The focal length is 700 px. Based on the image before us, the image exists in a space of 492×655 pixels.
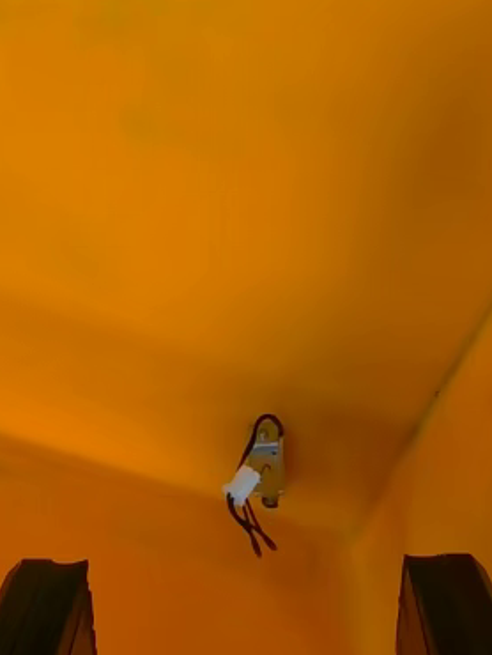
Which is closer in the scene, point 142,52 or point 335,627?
point 142,52

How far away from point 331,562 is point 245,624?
4.4 centimetres

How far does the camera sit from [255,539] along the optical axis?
0.793ft

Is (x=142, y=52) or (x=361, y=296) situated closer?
(x=142, y=52)

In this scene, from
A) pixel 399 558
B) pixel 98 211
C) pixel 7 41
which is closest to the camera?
pixel 7 41

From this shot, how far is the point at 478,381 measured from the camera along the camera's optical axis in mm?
208

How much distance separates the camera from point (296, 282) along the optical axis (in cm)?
20.2

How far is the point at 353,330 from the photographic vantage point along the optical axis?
0.690ft

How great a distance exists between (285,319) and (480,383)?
60 mm

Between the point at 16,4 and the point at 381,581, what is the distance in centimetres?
19.8

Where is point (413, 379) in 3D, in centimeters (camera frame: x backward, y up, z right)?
(-21.9, -1.6, 5.2)

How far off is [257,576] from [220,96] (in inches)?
5.89

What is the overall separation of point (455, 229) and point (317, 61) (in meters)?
0.061

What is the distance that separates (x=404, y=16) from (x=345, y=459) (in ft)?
0.459

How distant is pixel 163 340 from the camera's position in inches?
8.38

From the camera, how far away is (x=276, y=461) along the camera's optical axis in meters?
0.227

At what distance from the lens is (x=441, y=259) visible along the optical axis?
7.78 inches

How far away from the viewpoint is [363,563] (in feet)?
0.793

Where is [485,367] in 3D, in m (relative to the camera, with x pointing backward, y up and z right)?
(-0.206, -0.011, 0.071)

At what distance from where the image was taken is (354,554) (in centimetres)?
24.7

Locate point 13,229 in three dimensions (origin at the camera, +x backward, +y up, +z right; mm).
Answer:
(-194, 28, -65)

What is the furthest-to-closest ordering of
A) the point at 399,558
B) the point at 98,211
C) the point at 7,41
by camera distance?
the point at 399,558
the point at 98,211
the point at 7,41

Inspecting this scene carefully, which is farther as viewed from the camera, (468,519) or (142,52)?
(468,519)
